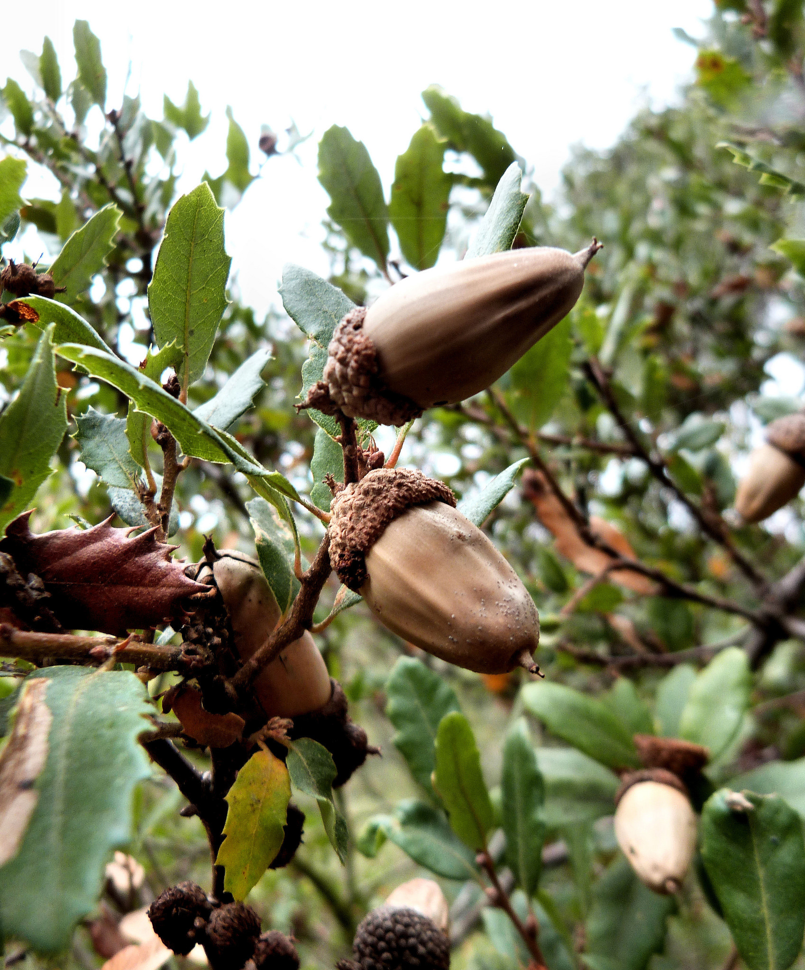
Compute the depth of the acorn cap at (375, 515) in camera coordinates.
11.4 cm
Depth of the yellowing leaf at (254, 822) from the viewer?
11.5 cm
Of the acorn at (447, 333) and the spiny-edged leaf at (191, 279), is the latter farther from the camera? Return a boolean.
true
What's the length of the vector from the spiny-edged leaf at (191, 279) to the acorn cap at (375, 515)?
4.0 cm
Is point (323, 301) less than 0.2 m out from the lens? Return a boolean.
true
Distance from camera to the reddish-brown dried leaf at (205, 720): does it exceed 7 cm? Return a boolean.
true
